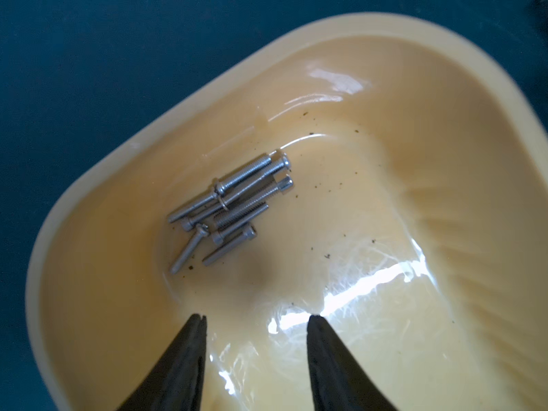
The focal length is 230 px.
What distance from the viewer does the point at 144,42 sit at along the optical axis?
12.6 cm

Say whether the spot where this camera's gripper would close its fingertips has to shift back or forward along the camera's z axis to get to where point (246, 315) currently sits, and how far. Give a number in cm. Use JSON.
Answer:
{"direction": "forward", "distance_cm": 3.7}

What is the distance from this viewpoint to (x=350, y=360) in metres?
0.073

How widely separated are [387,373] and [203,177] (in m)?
0.142

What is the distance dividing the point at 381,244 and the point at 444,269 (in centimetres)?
3.1

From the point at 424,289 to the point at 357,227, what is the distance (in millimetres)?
45

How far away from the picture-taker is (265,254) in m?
0.130

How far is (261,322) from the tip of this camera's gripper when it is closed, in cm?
4.0

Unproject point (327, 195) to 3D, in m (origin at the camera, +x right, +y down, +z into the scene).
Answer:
(0.028, -0.005, 0.126)

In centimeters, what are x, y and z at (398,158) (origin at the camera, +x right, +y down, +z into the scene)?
(6.0, -2.2, 11.6)

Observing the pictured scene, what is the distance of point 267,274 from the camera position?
13.1cm

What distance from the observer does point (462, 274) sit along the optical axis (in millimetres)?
117

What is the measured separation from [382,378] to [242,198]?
12.0cm

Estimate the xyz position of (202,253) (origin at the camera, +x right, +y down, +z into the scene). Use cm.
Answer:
(-4.2, 2.6, 13.1)

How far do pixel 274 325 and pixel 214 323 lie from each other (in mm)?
35

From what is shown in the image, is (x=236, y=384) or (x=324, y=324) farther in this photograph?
(x=236, y=384)

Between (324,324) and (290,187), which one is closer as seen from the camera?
(324,324)

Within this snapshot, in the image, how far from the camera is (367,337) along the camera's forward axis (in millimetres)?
131

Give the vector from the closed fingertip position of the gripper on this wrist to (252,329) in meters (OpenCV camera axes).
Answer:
(-0.006, 0.018, 0.037)

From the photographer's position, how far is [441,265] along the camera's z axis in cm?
12.3

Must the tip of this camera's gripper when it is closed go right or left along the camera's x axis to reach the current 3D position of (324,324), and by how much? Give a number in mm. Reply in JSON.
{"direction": "right", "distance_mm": 25}

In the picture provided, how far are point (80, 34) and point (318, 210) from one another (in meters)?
0.171

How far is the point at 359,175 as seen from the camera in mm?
124

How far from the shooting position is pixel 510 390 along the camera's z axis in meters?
0.123

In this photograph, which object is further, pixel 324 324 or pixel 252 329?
pixel 252 329
